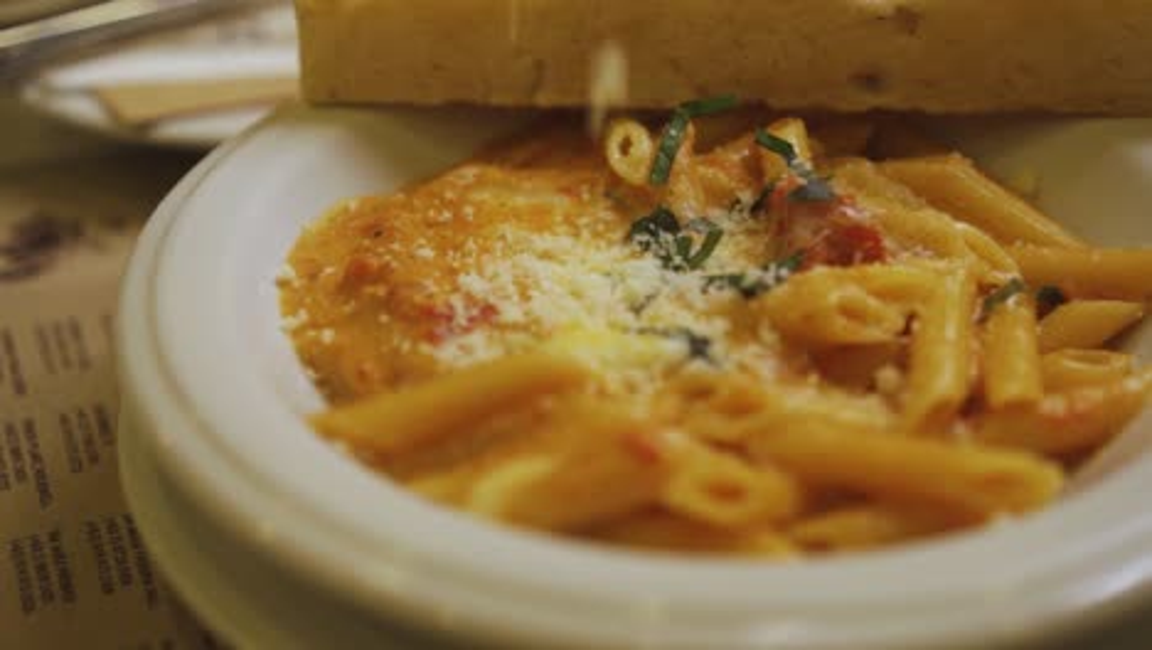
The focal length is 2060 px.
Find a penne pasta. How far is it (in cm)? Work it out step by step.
Position in the image: (454, 390)
Opposite edges: (321, 432), (584, 368)
Size in pixels = sqrt((584 - 321)^2 + (432 - 368)^2) = 271 px
True size: about 4.5 cm
Depth = focal length * true size / size in pixels = 2060 * 4.5 / 271 = 34.2 cm
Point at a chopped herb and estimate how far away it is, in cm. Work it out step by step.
Position in the image: (680, 131)
Opposite edges: (648, 180), (715, 97)
Size in pixels = sqrt((715 - 648)^2 + (180 - 97)^2) = 107 px
True size: about 2.1 cm
Depth = focal length * true size / size in pixels = 2060 * 2.1 / 107 = 40.4 cm
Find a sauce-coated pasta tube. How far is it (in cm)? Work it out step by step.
Position in the image: (916, 469)
Opposite edges: (754, 446), (1059, 488)
Size in pixels = sqrt((1059 - 754)^2 + (488 - 446)^2) = 308 px
True size: about 4.8 cm
Depth = focal length * true size / size in pixels = 2060 * 4.8 / 308 = 32.1 cm
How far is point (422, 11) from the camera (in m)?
0.423
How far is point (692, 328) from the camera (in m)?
0.361
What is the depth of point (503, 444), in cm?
34.1
